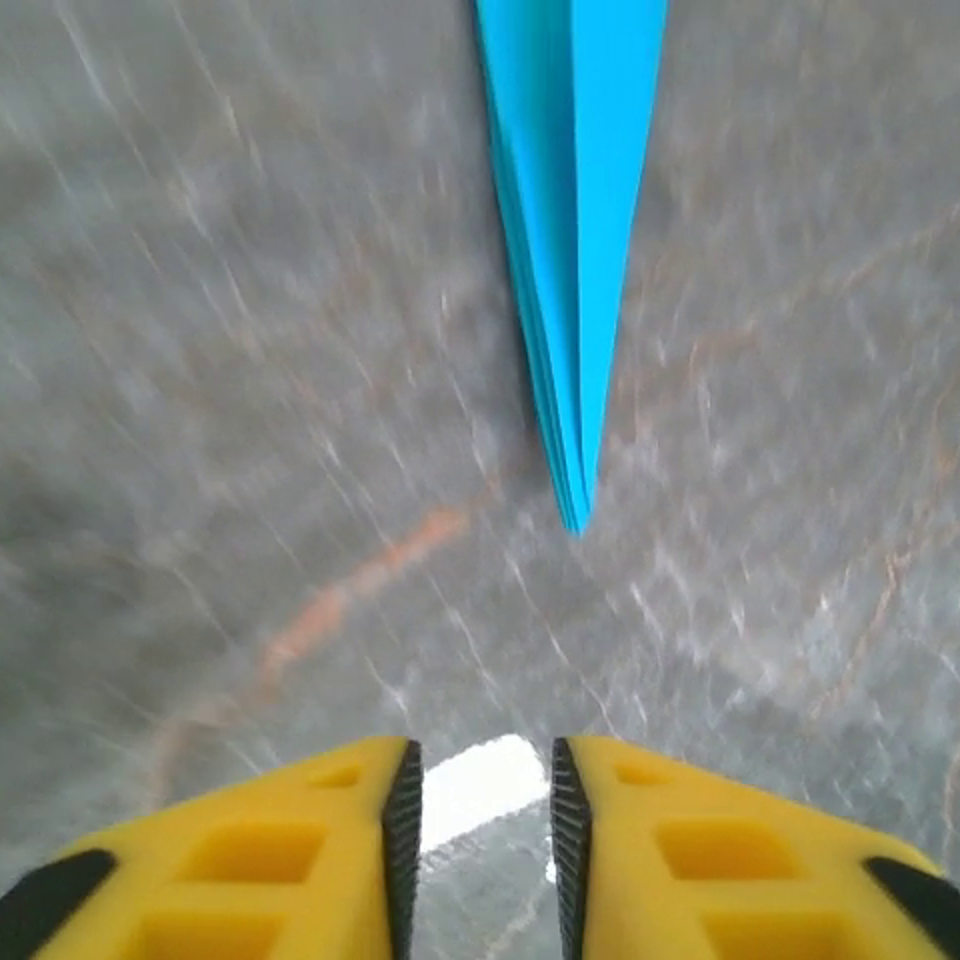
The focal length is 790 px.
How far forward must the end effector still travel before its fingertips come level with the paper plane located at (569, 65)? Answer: 0.148 m.
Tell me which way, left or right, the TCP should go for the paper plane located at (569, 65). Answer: Right.
